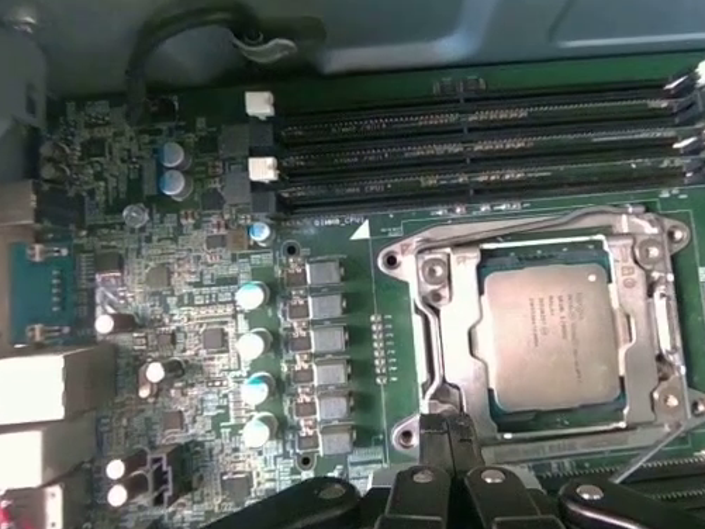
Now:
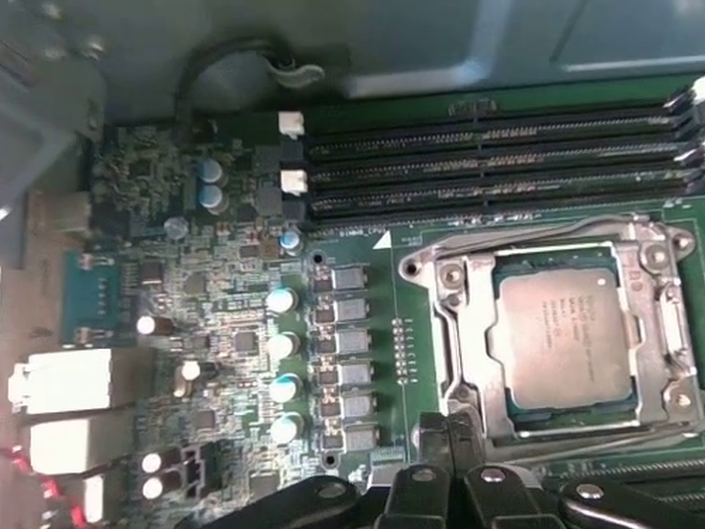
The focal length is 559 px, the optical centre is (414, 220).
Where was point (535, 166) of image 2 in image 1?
[525, 152]
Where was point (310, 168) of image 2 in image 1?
[281, 152]
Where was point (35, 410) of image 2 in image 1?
out of view
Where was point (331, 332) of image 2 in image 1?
[306, 329]
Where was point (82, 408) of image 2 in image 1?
[34, 420]
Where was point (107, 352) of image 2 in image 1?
[59, 359]
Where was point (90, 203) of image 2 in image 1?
[36, 193]
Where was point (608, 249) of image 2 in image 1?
[600, 243]
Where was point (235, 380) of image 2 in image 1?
[204, 379]
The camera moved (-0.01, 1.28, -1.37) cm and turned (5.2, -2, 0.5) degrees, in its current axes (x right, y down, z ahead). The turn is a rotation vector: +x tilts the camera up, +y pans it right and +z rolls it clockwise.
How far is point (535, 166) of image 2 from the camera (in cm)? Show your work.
Match in image 1: (525, 152)
Lens distortion: small
Corrected for the turn = (525, 152) rotated by (-5.2, 2, -0.5) degrees = (544, 202)
Shift in y = 202 − 166 = 36 px
Pixels from centre = 202 − 220 = -18 px
Depth = (focal length × move down − pixels from centre × move ahead) ÷ shift = (559 × 1.28 − (-18) × (-1.37)) ÷ 36 = (715.52 − 24.66) ÷ 36 = 690.86 ÷ 36 = 19.2 cm
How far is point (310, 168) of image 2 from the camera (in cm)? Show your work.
Match in image 1: (281, 152)
Lens distortion: small
Corrected for the turn = (281, 152) rotated by (-5.2, 2, -0.5) degrees = (302, 204)
Shift in y = 204 − 168 = 36 px
Pixels from centre = 204 − 220 = -16 px
Depth = (focal length × move down − pixels from centre × move ahead) ÷ shift = (559 × 1.28 − (-16) × (-1.37)) ÷ 36 = (715.52 − 21.92) ÷ 36 = 693.6 ÷ 36 = 19.3 cm
